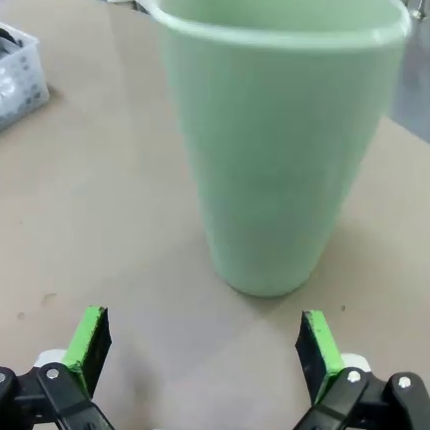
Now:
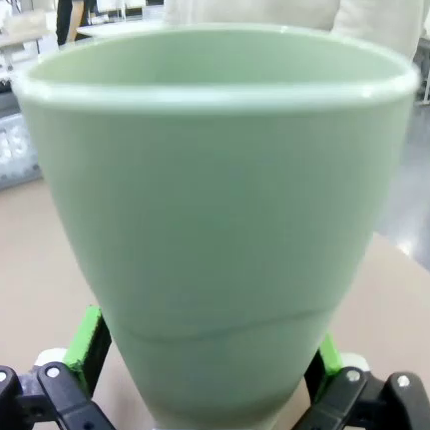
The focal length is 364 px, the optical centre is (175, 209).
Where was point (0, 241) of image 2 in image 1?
[22, 177]
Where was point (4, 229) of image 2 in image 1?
[21, 166]
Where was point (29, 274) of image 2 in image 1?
[65, 197]
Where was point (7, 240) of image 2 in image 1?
[29, 174]
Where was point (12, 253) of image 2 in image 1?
[39, 184]
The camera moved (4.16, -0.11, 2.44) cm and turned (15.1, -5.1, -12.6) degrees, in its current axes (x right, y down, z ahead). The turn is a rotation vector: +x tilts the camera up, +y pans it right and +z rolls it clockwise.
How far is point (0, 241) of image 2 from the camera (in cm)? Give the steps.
Match in image 1: (22, 177)
Lens distortion: too large to triangulate
Depth ≈ 27.9 cm
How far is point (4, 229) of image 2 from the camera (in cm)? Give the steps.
Match in image 1: (21, 166)
Lens distortion: too large to triangulate
Depth ≈ 29.2 cm
